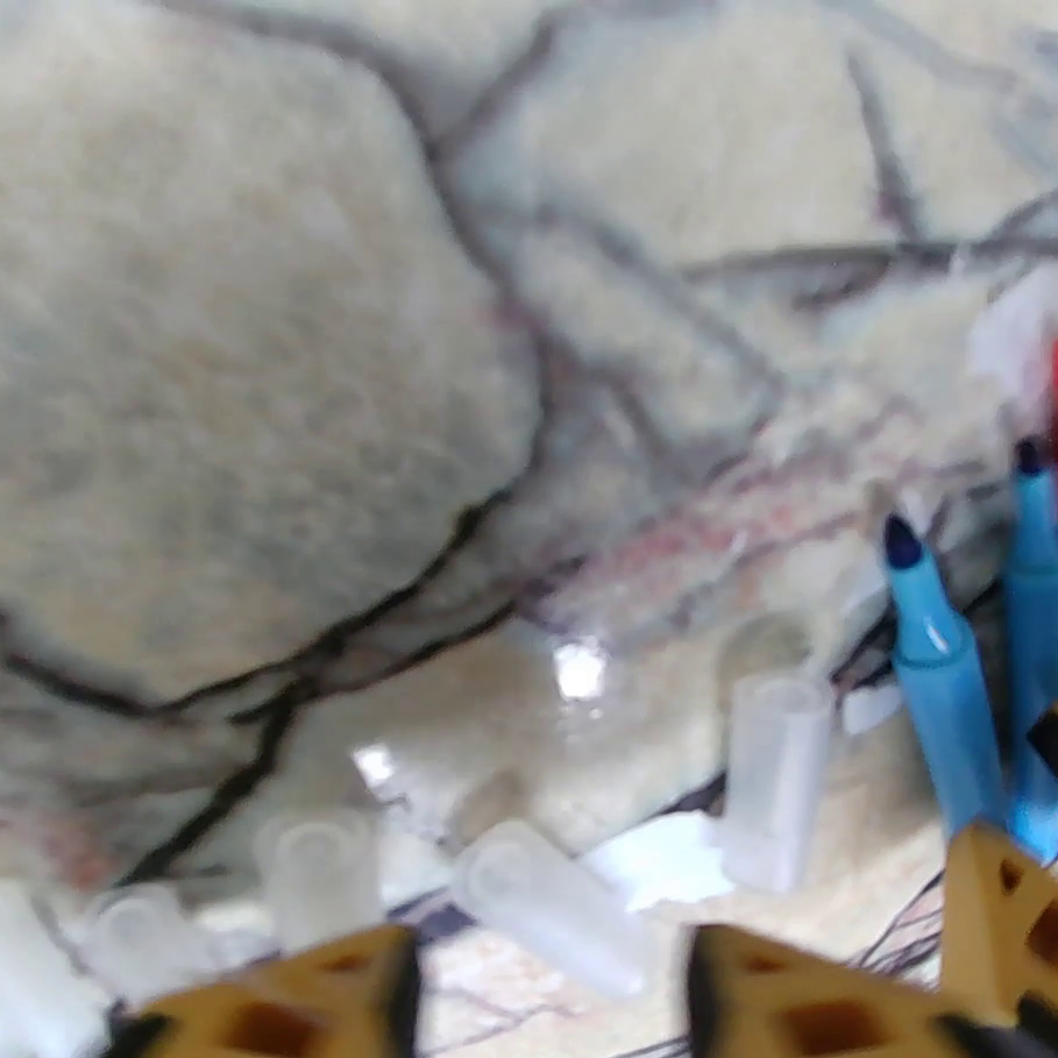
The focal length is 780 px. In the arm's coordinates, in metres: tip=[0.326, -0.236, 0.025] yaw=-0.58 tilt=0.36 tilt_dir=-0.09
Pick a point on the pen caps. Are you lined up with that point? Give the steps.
Pen caps: at (771, 780)
Spot straight below the gripper: (481, 865)
Offset right in the image ≈ 0.043 m
Offset up in the image ≈ 0.009 m
Image right, in the arm's axes = (cos(yaw), sin(yaw)) = (cos(-0.58), sin(-0.58)) = (0.836, -0.548)
Image up, in the arm's axes = (-sin(yaw), cos(yaw)) = (0.548, 0.836)
Move = offset right * image right + offset up * image up = 0.043 * (0.836, -0.548) + 0.009 * (0.548, 0.836) = (0.041, -0.016) m
Target = tip + move = (0.326, -0.236) + (0.041, -0.016) = (0.367, -0.252) m
Length of the move = sqrt(0.041^2 + (-0.016)^2) = 0.044 m
Lined up (within 0.02 m)? 0.044 >= 0.02, so no
